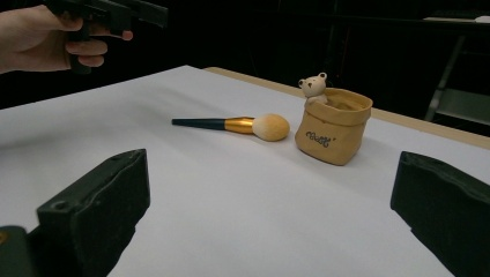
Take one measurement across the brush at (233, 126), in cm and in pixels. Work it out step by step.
Real span ≈ 14.8 cm
Edges: (195, 126), (289, 126)
Apparent span = 289 − 195 = 94 px
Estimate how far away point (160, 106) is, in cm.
48.4
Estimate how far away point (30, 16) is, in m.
0.281
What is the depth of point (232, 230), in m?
0.234
